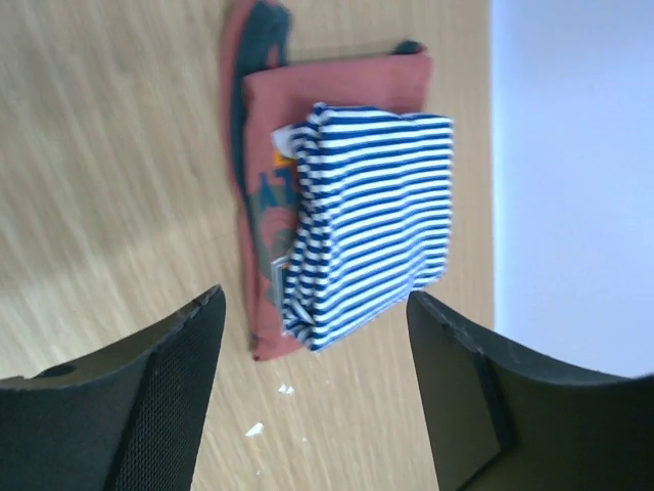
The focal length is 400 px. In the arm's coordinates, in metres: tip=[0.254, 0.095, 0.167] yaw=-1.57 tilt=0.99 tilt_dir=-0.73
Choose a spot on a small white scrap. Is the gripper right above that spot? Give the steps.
Small white scrap: at (258, 429)
Going straight down, the gripper lands at: (147, 241)
Offset right in the picture ≈ 0.080 m
Offset up in the picture ≈ -0.179 m
Picture right, in the arm's axes = (cos(yaw), sin(yaw)) = (cos(-1.57), sin(-1.57)) = (0.001, -1.000)
Picture up, in the arm's axes = (-sin(yaw), cos(yaw)) = (1.000, 0.001)
Move = offset right · picture right + offset up · picture up = 0.080 · (0.001, -1.000) + (-0.179) · (1.000, 0.001) = (-0.179, -0.080) m
Target = tip + move = (0.254, 0.095) + (-0.179, -0.080) = (0.075, 0.015) m
Length of the move = √((-0.179)² + (-0.080)²) = 0.196 m
Lined up (within 0.02 m)? 0.196 ≥ 0.02, so no
